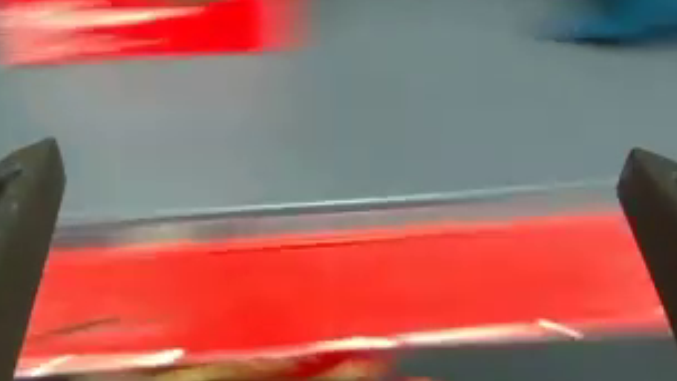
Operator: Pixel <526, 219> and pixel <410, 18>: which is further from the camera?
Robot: Pixel <410, 18>.
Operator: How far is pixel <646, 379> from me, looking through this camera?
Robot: Around 645 mm.
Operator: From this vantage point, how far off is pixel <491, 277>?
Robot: Around 234 mm.
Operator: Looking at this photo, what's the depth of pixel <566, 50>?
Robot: Around 287 mm.
